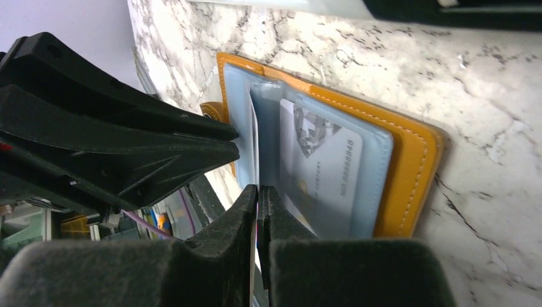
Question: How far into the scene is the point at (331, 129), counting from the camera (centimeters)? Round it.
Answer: 11 cm or so.

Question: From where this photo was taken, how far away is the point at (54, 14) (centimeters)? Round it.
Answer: It's roughly 52 cm from the lens.

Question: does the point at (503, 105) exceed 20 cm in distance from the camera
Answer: No.

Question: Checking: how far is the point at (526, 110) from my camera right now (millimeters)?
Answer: Roughly 63 mm.

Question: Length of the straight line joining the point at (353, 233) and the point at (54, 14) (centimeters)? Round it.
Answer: My estimate is 67 cm.

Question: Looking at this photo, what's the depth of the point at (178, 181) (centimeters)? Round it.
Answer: That's 19 cm.

